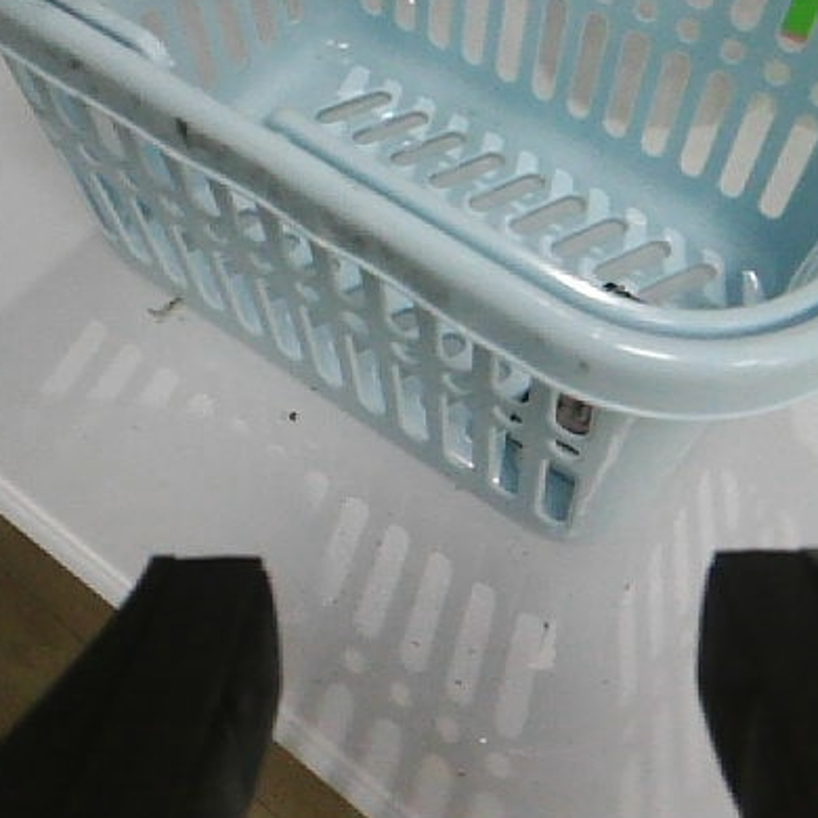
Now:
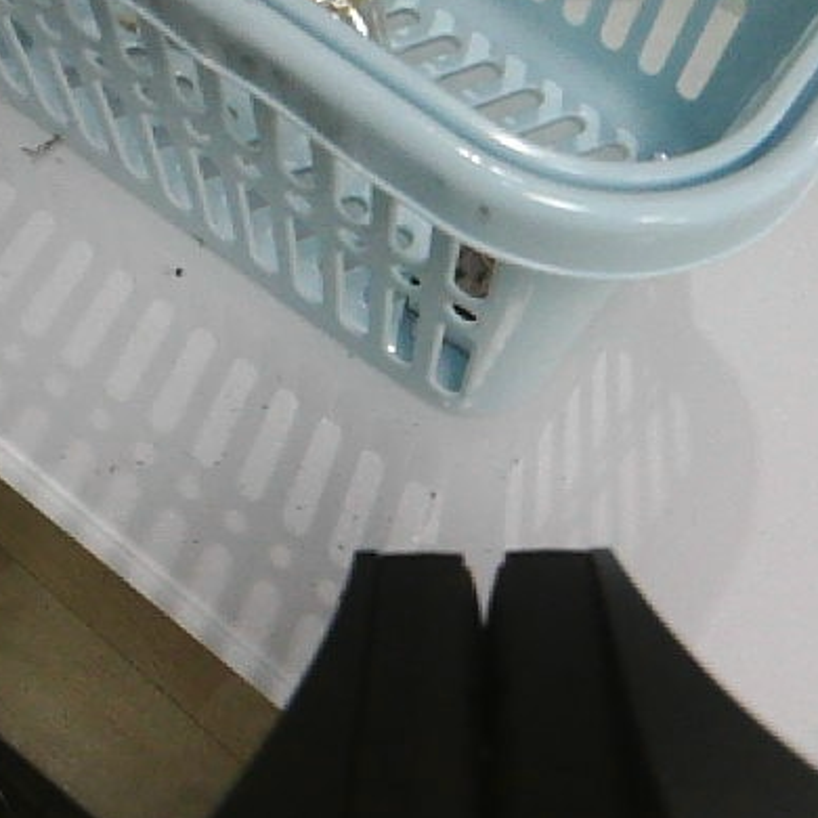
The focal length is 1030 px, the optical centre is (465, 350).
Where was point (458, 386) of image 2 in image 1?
[563, 516]
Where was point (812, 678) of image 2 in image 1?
out of view
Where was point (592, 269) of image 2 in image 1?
[691, 412]
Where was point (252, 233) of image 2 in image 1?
[359, 378]
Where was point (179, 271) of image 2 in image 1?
[293, 416]
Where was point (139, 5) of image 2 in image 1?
[258, 195]
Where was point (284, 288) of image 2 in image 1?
[391, 428]
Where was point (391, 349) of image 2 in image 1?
[495, 480]
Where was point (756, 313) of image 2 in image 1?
out of view
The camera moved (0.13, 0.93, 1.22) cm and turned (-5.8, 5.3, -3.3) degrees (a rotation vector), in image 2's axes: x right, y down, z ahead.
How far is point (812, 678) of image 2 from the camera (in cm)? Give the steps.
Match in image 1: out of view, so can't triangulate
Depth by eye ≈ 35.6 cm
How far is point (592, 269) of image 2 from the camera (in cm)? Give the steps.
Match in image 1: (691, 412)
Lens distortion: small
With the camera's turn undone = (691, 412) rotated by (5.8, -5.3, 3.3) degrees = (592, 317)
Shift in y = 317 - 269 = 48 px
Pixels from centre = 317 - 350 = -33 px
Depth = (focal length * move down - pixels from centre * move ahead) / shift = (1030 * 0.93 - (-33) * 1.22) / 48 = (957.9 - (-40.26)) / 48 = 998.16 / 48 = 20.8 cm
